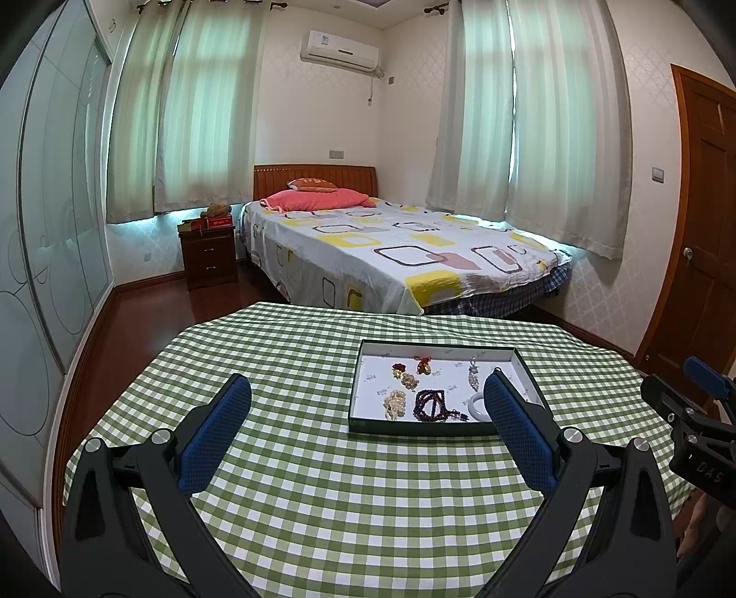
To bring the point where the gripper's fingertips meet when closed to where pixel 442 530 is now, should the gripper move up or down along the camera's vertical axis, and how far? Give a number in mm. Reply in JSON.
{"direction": "down", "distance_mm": 240}

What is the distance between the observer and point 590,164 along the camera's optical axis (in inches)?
47.38

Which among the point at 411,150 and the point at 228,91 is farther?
the point at 411,150

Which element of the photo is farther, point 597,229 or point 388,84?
point 388,84

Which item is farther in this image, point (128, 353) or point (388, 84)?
point (388, 84)

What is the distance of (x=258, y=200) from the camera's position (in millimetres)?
2328

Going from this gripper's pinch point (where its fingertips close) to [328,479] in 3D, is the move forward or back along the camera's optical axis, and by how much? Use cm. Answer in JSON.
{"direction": "forward", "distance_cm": 18.0}

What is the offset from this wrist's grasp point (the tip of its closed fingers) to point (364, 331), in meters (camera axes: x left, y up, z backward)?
(0.008, -0.047, -0.525)

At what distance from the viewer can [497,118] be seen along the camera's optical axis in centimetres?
161.4

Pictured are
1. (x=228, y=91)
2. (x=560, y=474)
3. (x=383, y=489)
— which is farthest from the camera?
(x=228, y=91)

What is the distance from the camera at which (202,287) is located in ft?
6.688

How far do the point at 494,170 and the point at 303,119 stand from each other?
186.3cm

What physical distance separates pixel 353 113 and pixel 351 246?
236.4cm

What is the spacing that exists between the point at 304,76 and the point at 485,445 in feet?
10.211

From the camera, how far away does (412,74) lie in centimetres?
221.0

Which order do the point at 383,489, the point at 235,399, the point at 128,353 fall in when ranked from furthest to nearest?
the point at 128,353
the point at 383,489
the point at 235,399

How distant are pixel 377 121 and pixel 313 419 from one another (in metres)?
3.243

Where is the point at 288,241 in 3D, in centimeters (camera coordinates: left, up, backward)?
(41.6, 29.0, -142.5)

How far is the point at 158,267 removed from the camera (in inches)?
80.18

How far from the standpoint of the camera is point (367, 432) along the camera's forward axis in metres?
0.387

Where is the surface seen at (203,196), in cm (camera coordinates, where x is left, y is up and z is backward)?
(141.3, 85.6, -202.0)

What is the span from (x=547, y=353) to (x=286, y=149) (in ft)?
8.809

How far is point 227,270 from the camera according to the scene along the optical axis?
6.963 ft

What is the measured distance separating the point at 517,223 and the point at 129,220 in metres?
3.007

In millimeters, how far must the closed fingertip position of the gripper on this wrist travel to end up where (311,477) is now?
279

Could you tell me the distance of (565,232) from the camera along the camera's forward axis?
1.452m

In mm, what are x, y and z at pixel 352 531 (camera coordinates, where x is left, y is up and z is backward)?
(18, -268, -242)
